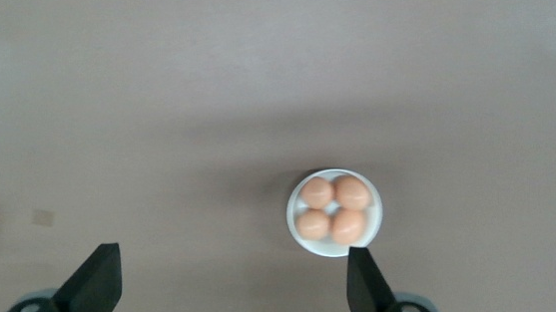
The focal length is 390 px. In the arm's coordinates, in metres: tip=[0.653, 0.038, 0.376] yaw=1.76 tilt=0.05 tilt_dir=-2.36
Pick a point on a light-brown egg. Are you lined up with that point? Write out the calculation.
Light-brown egg: pixel (316, 192)
Spot straight below the gripper: (260, 137)
Error right in the picture: about 0.072 m
Error up in the picture: about -0.067 m
Picture right, in the arm's axes = (cos(yaw), sin(yaw)) = (cos(1.76), sin(1.76)) = (-0.188, 0.982)
Picture up, in the arm's axes = (-sin(yaw), cos(yaw)) = (-0.982, -0.188)
Move = error right * picture right + error up * picture up = 0.072 * (-0.188, 0.982) + (-0.067) * (-0.982, -0.188) = (0.052, 0.083) m
Goal = tip + move = (0.653, 0.038) + (0.052, 0.083) = (0.705, 0.121) m
Distance to move = sqrt(0.052^2 + 0.083^2) = 0.098 m
Lined up (within 0.02 m)? 0.098 >= 0.02, so no
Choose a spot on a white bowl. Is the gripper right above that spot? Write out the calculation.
White bowl: pixel (325, 247)
Spot straight below the gripper: (260, 137)
Error right in the picture: about 0.085 m
Error up in the picture: about -0.146 m
Picture right, in the arm's axes = (cos(yaw), sin(yaw)) = (cos(1.76), sin(1.76)) = (-0.188, 0.982)
Picture up, in the arm's axes = (-sin(yaw), cos(yaw)) = (-0.982, -0.188)
Move = error right * picture right + error up * picture up = 0.085 * (-0.188, 0.982) + (-0.146) * (-0.982, -0.188) = (0.127, 0.111) m
Goal = tip + move = (0.653, 0.038) + (0.127, 0.111) = (0.780, 0.149) m
Distance to move = sqrt(0.127^2 + 0.111^2) = 0.169 m
Lined up (within 0.02 m)? 0.169 >= 0.02, so no
